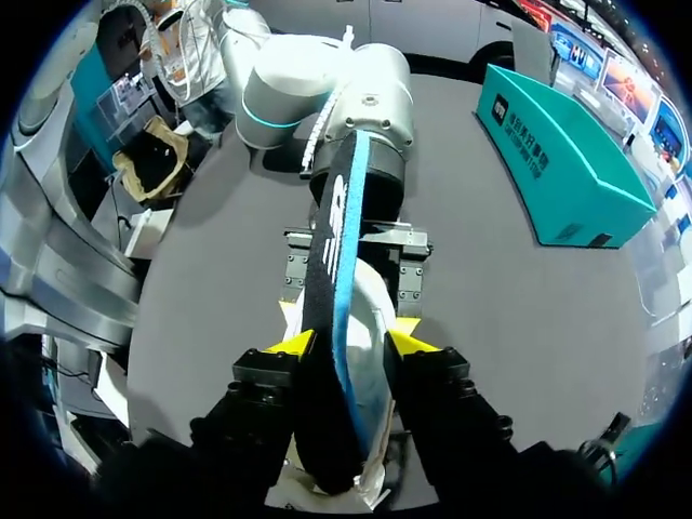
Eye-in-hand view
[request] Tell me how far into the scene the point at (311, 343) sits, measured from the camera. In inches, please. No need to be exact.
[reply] roughly 4 in
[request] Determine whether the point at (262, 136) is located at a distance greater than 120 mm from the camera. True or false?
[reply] true
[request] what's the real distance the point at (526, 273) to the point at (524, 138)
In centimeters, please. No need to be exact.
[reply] roughly 21 cm
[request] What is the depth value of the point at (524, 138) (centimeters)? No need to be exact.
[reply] roughly 25 cm
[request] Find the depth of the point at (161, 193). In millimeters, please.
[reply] roughly 1178 mm
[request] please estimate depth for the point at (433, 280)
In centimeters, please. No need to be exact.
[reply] roughly 24 cm
